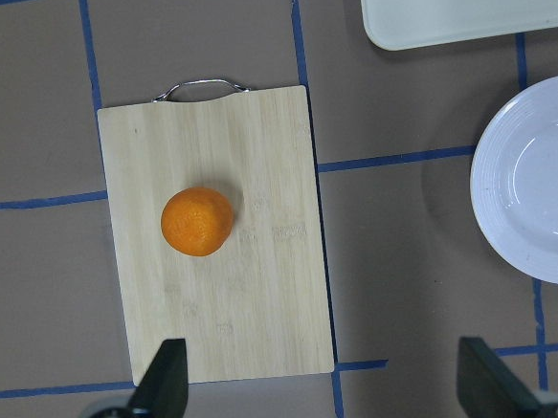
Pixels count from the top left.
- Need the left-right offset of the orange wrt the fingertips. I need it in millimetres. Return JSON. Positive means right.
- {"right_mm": -101}
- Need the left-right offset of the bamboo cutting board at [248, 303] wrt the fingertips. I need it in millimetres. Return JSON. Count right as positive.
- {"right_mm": -57}
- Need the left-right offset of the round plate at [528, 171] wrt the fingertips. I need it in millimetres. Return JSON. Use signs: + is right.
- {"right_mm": 255}
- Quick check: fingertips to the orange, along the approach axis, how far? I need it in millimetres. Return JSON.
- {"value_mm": 283}
